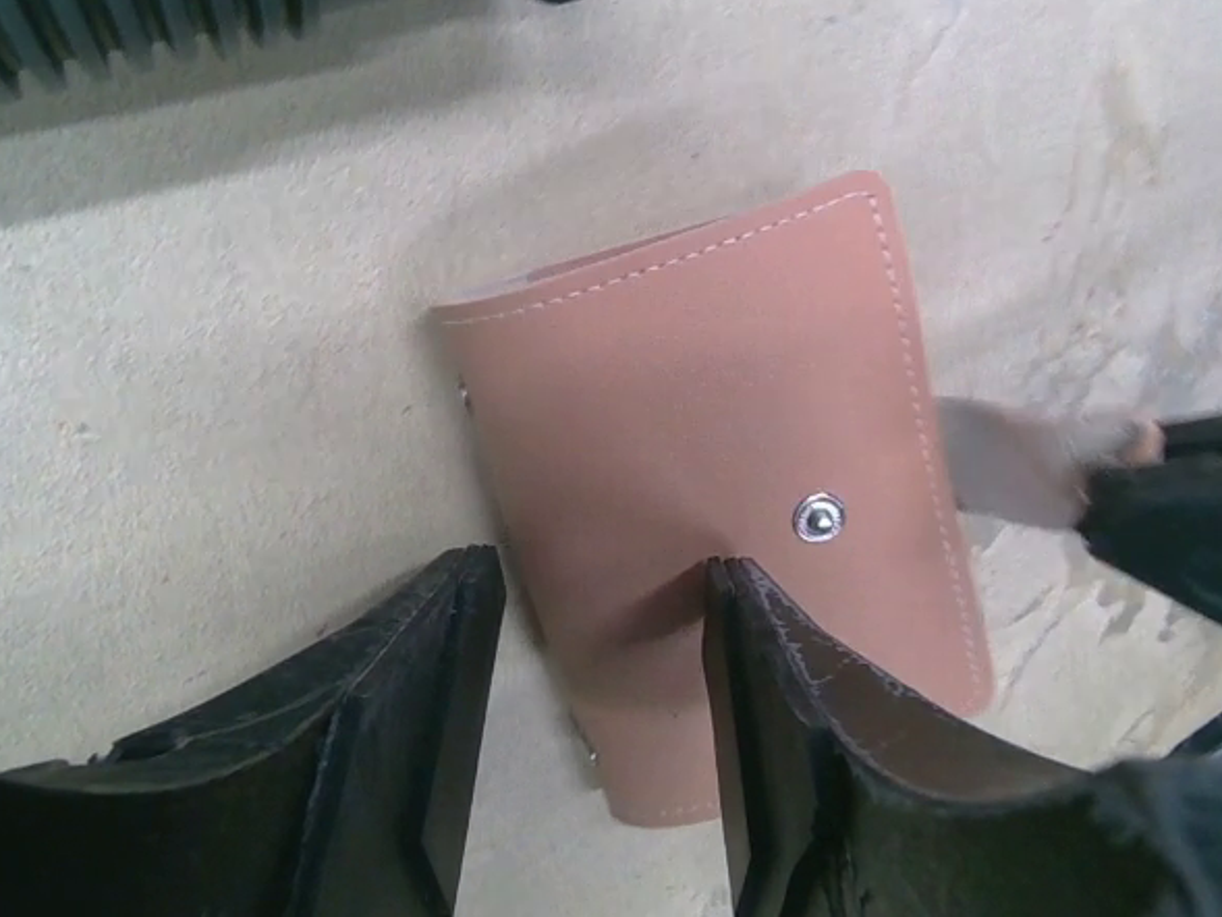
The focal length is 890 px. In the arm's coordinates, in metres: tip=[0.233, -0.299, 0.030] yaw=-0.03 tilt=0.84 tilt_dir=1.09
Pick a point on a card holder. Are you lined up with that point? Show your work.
Card holder: at (710, 442)
Where the gripper would land if lowered vertically: (598, 573)
Gap right in the image ≈ 0.015 m
Gap up in the image ≈ 0.022 m
Image right, in the arm's axes = (cos(yaw), sin(yaw)) = (cos(-0.03), sin(-0.03)) = (1.000, -0.030)
Image up, in the arm's axes = (-sin(yaw), cos(yaw)) = (0.030, 1.000)
Move = gap right × image right + gap up × image up = 0.015 × (1.000, -0.030) + 0.022 × (0.030, 1.000) = (0.016, 0.022) m
Goal = tip + move = (0.233, -0.299) + (0.016, 0.022) = (0.249, -0.277) m
Length of the move = √(0.016² + 0.022²) = 0.027 m
Lined up (within 0.02 m)? 0.027 ≥ 0.02, so no
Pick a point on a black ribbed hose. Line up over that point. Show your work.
Black ribbed hose: at (67, 7)
Where the gripper would land if lowered vertically: (598, 573)
Gap right in the image ≈ -0.068 m
Gap up in the image ≈ 0.072 m
Image right, in the arm's axes = (cos(yaw), sin(yaw)) = (cos(-0.03), sin(-0.03)) = (1.000, -0.030)
Image up, in the arm's axes = (-sin(yaw), cos(yaw)) = (0.030, 1.000)
Move = gap right × image right + gap up × image up = -0.068 × (1.000, -0.030) + 0.072 × (0.030, 1.000) = (-0.066, 0.074) m
Goal = tip + move = (0.233, -0.299) + (-0.066, 0.074) = (0.167, -0.225) m
Length of the move = √((-0.066)² + 0.074²) = 0.099 m
Lined up already (within 0.02 m)? 0.099 ≥ 0.02, so no
